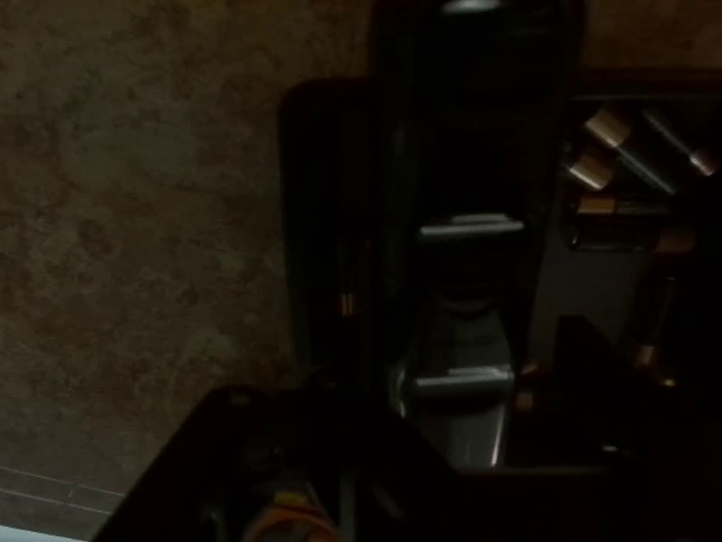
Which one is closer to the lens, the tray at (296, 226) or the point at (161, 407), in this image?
The tray at (296, 226).
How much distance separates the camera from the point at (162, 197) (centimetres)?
21.0 cm.
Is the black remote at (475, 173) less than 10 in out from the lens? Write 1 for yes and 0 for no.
1
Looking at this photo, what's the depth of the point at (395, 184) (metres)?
0.130 m.
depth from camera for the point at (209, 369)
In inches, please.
10.0 in.
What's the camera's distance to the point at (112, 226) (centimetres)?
21.4 cm.
